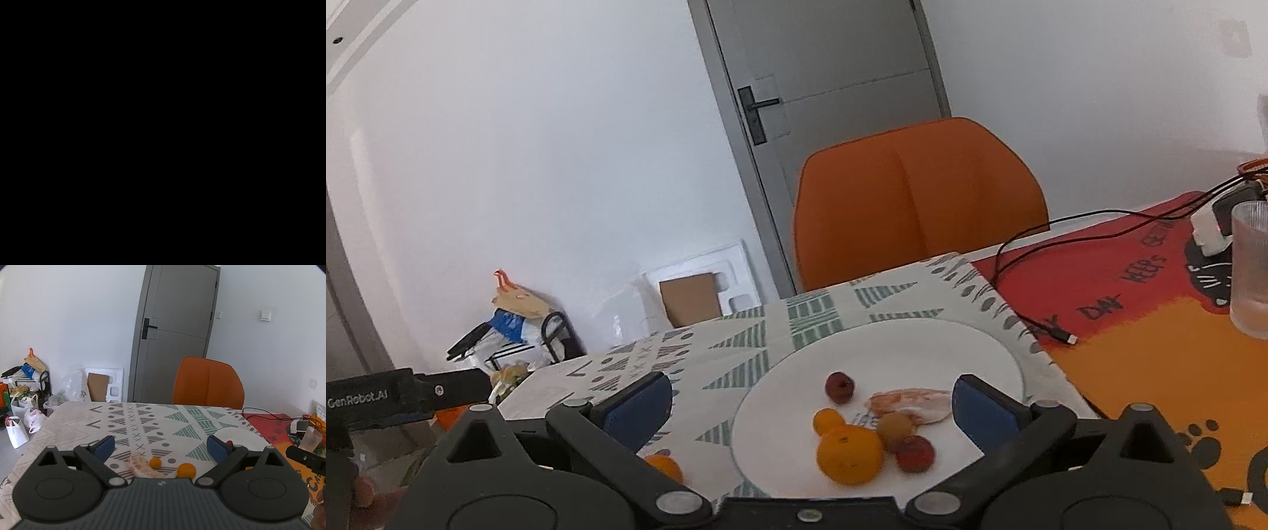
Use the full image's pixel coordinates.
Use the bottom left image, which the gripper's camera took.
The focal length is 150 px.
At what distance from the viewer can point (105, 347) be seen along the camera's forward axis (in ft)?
4.794

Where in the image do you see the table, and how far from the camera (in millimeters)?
[102,422], 394 millimeters

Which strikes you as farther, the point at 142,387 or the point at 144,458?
the point at 142,387

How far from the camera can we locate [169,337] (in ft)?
5.105

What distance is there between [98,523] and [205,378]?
861 millimetres

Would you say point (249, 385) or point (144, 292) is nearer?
point (249, 385)

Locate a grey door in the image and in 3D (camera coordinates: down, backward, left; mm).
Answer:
(175,342), at (-654, -1601, -152)

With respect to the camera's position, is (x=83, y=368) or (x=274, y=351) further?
(x=83, y=368)

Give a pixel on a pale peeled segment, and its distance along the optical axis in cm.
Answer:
(140, 467), 26.7 cm

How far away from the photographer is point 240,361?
1.172 metres

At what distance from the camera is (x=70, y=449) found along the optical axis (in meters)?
0.279

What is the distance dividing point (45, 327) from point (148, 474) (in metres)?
1.833

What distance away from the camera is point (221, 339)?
4.670ft

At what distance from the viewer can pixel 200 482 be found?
0.192 ft

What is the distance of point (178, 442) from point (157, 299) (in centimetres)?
153.4

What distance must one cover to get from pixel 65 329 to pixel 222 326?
169.3 centimetres

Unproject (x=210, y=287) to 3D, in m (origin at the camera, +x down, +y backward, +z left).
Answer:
(-1.367, -1.362, -0.587)

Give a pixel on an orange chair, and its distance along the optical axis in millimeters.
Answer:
(208, 385), 851 millimeters

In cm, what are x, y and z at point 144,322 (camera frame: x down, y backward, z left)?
(-83.2, -142.8, 18.0)

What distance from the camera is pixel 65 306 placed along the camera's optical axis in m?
1.137

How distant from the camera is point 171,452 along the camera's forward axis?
0.334 metres
